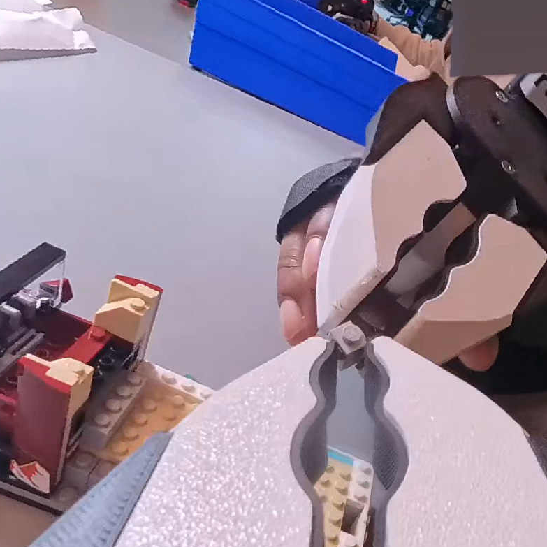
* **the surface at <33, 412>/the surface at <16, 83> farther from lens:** The surface at <16, 83>.
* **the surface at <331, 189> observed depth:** 7.8 inches.
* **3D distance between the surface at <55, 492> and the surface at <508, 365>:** 11.5 inches.
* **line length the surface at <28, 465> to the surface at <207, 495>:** 4.9 inches.
